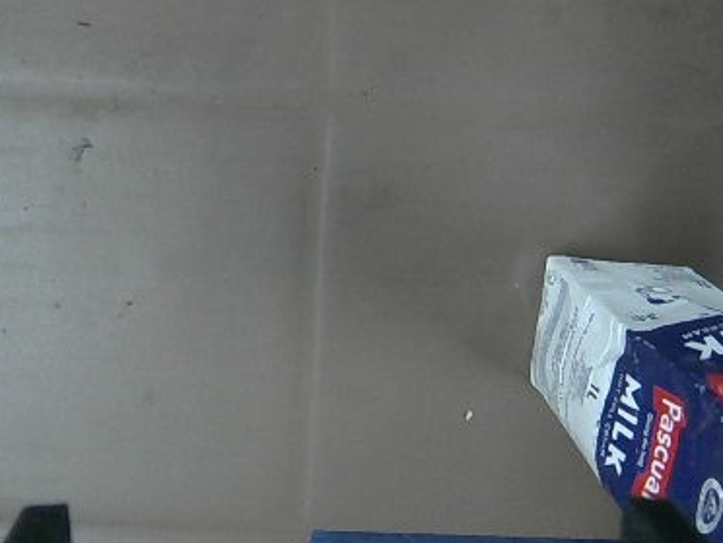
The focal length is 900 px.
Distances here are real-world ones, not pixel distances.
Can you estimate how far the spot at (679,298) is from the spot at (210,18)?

24.6 cm

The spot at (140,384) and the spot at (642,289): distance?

25.0 cm

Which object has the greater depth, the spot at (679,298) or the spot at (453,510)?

The spot at (453,510)

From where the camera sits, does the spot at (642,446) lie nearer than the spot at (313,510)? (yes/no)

Yes

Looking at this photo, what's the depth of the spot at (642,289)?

41.9 cm

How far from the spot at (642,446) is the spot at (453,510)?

17.2 cm

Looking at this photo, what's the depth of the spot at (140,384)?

46.9 cm

